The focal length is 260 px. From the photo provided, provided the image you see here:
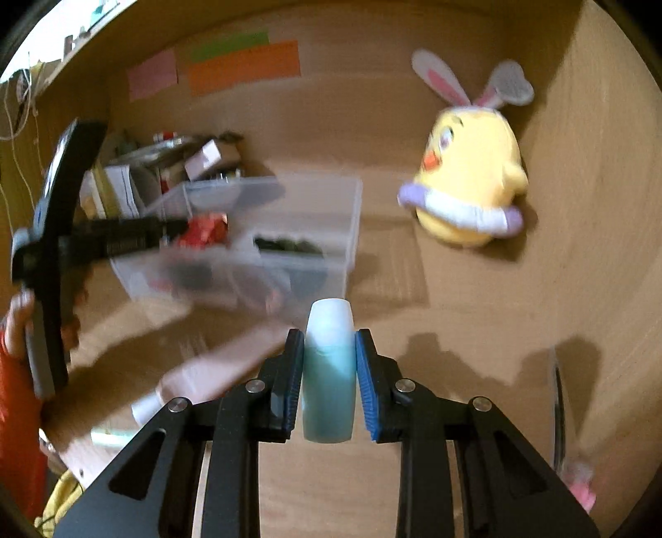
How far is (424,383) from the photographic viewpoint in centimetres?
16.8

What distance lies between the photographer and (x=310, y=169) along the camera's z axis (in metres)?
0.404

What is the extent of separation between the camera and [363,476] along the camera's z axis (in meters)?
0.120

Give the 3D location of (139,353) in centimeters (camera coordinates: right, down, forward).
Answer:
(-17.9, 7.5, 18.8)

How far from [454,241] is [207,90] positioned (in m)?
0.462

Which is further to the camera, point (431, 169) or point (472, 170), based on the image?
point (431, 169)

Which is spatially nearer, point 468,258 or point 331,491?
point 331,491

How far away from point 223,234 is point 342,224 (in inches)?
6.26

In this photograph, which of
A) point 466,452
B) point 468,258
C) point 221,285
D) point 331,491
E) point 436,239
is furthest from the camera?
point 436,239

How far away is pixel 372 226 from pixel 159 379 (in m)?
0.309

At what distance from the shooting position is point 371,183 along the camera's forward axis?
15.78 inches

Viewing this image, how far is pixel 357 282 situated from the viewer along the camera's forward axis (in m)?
0.259

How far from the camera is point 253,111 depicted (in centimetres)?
34.9

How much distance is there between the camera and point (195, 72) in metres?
0.302

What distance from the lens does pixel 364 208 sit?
38.9 centimetres

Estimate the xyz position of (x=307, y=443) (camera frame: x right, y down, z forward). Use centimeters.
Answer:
(-1.2, 10.9, 13.9)

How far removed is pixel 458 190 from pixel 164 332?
0.329 m

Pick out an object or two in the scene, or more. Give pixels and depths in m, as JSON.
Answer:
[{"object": "teal-and-white tube", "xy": [329, 373], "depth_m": 0.104}]
